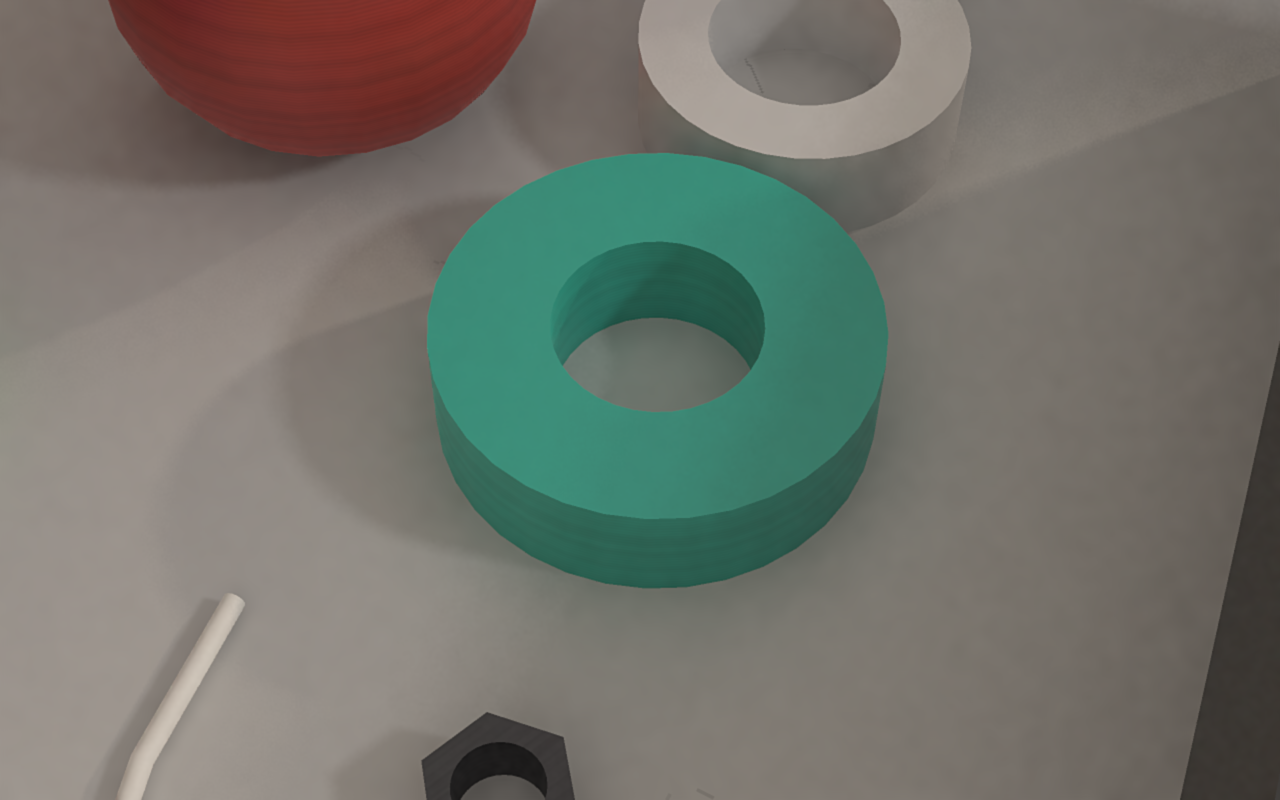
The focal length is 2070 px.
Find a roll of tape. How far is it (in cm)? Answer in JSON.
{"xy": [810, 145], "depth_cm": 32.9}
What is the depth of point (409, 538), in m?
0.31
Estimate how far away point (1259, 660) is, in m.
0.24
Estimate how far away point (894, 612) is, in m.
0.30
